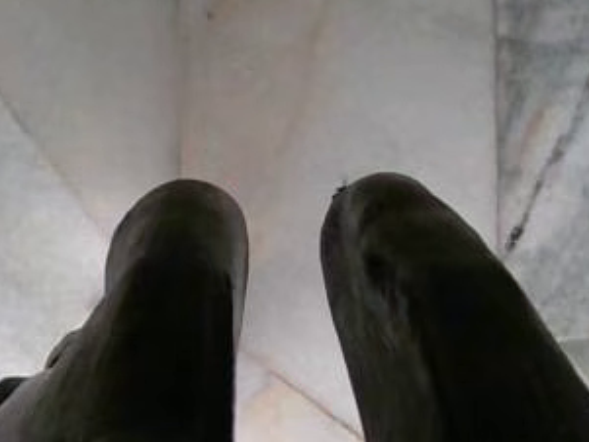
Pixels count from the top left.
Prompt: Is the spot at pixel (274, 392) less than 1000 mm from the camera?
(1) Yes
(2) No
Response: 1

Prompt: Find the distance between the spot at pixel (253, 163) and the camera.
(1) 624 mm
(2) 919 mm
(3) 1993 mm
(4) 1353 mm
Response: 1

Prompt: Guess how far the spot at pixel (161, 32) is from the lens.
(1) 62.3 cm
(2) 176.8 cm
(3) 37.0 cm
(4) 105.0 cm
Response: 1

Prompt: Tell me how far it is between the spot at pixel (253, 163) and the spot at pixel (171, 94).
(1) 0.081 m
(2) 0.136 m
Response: 1

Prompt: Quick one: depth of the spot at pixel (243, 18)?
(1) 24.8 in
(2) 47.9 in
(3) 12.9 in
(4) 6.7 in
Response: 1

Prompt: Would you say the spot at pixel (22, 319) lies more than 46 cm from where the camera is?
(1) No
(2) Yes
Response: 2

